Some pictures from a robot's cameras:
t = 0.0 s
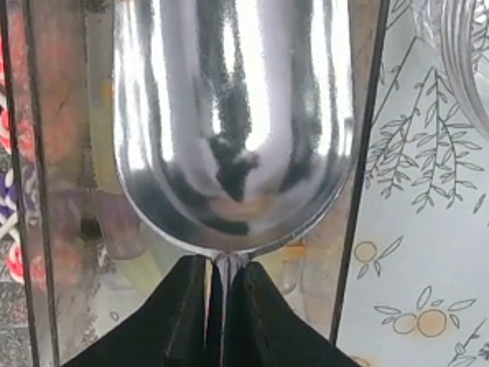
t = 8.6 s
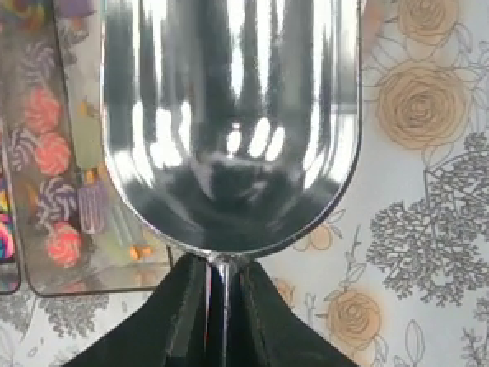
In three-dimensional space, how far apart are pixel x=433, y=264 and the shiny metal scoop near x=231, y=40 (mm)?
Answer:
189 millimeters or so.
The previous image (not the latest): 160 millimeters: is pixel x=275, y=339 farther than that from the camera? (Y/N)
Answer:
N
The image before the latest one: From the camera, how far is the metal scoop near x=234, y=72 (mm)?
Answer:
Roughly 151 millimeters.
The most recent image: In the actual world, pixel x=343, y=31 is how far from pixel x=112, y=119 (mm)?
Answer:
57 millimeters
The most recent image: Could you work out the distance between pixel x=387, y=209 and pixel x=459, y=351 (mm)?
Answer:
Straight line: 73 millimeters.
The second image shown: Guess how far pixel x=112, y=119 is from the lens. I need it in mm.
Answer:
150 millimeters or so.
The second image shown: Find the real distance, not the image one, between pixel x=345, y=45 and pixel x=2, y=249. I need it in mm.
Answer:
The distance is about 290 millimeters.
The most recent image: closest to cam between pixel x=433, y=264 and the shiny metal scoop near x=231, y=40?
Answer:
It looks like the shiny metal scoop near x=231, y=40 is nearer.
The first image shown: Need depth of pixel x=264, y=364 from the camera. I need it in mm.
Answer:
Looks like 85 millimeters.
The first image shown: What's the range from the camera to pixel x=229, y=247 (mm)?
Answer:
148 millimeters, roughly.
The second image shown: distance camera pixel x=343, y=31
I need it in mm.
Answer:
Pixel x=343, y=31 sits about 149 millimeters away.
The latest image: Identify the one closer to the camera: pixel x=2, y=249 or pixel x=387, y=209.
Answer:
Pixel x=387, y=209, by the look of it.
